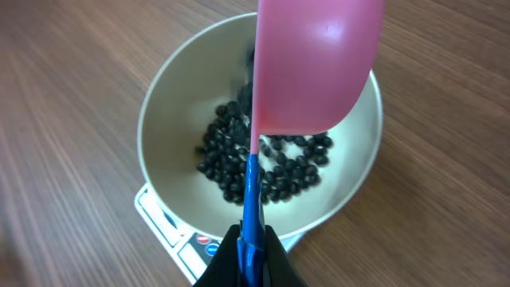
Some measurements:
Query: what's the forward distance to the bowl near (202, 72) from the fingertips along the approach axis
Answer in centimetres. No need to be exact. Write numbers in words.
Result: sixteen centimetres
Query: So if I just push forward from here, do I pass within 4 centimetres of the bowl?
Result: no
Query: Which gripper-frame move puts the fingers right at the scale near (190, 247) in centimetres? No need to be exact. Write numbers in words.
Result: left: six centimetres, then down: twelve centimetres, then forward: eleven centimetres
